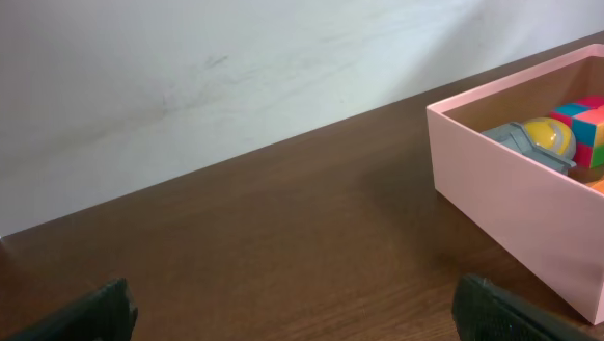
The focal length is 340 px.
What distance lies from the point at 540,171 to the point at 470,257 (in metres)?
0.111

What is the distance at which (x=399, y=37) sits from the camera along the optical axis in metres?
0.579

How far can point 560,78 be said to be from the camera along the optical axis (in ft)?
1.141

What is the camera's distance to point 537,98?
1.156 feet

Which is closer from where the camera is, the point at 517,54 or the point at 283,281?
the point at 283,281

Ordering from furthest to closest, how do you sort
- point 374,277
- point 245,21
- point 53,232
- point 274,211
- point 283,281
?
1. point 53,232
2. point 245,21
3. point 274,211
4. point 283,281
5. point 374,277

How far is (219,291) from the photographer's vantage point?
34.7 cm

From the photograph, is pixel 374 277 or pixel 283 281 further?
pixel 283 281

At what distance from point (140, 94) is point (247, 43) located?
198mm

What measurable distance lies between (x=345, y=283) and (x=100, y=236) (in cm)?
41.9

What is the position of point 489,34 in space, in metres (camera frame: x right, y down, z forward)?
(0.331, -0.240, 0.600)

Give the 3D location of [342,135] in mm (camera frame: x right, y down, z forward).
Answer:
(69, -59, 575)

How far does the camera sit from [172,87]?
56.1 cm

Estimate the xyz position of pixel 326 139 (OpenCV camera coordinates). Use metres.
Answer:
(0.041, -0.052, 0.578)

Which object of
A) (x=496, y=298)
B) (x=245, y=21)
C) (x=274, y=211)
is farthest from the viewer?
(x=245, y=21)

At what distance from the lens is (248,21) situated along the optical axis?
534mm

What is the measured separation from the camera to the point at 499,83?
340 millimetres

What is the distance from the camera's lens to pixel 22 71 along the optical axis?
0.519 meters

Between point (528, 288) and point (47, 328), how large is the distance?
0.299 metres

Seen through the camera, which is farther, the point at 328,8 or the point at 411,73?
the point at 411,73

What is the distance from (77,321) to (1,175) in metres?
0.707

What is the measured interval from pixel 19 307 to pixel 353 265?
0.438 meters

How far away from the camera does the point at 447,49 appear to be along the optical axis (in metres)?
0.601
